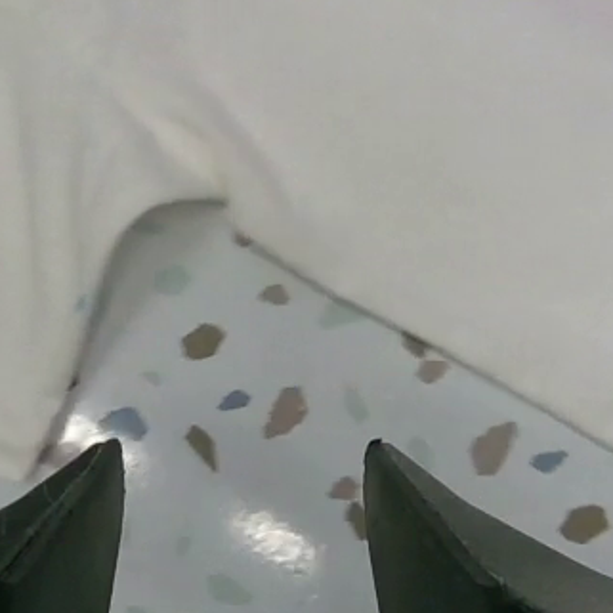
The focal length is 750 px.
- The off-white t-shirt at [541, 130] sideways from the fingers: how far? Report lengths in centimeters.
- right by 10.1 cm
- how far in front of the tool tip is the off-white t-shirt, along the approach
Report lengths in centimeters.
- 14.5 cm
